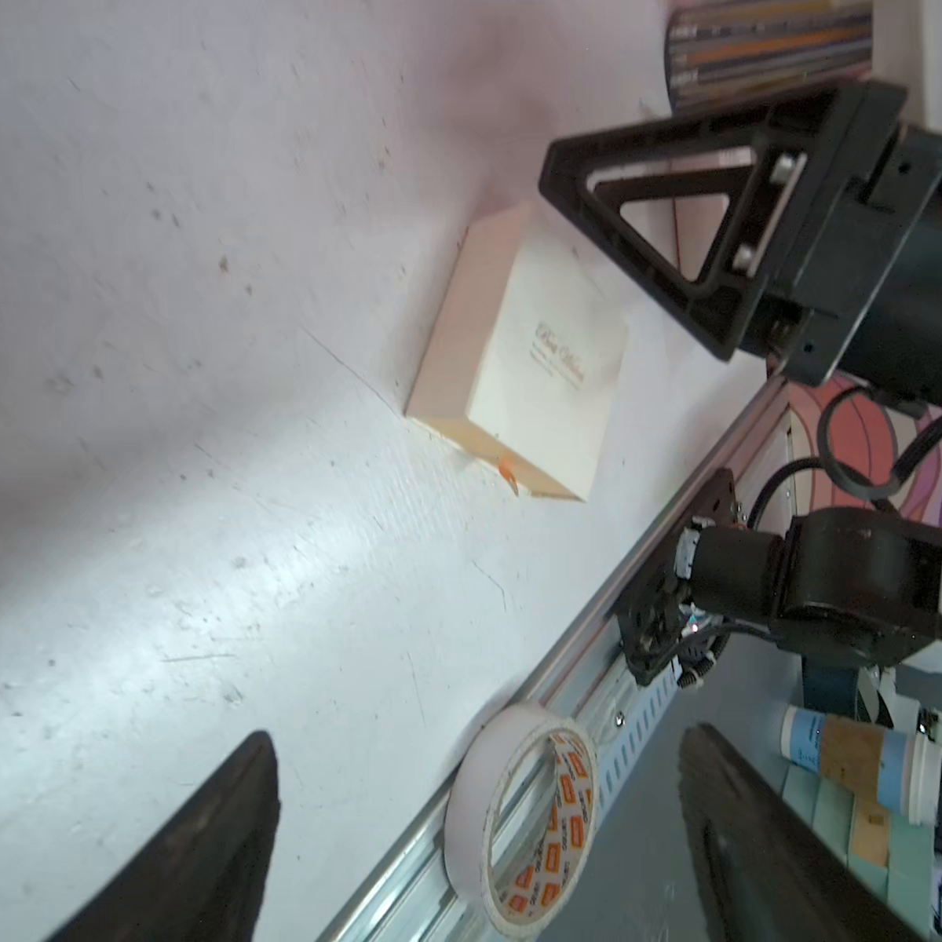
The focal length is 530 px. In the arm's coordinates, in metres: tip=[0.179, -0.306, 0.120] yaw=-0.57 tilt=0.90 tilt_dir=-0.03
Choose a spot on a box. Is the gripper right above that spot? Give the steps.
Box: pixel (513, 390)
Where the gripper would land: (227, 619)
Error right in the picture ≈ 0.096 m
Error up in the picture ≈ 0.071 m
Picture right, in the arm's axes = (cos(yaw), sin(yaw)) = (cos(-0.57), sin(-0.57)) = (0.842, -0.540)
Picture up, in the arm's axes = (-sin(yaw), cos(yaw)) = (0.540, 0.842)
Move = error right · picture right + error up · picture up = 0.096 · (0.842, -0.540) + 0.071 · (0.540, 0.842) = (0.119, 0.008) m
Target = tip + move = (0.179, -0.306) + (0.119, 0.008) = (0.298, -0.298) m
Length of the move = √(0.119² + 0.008²) = 0.119 m
Lined up (within 0.02 m)? 0.119 ≥ 0.02, so no
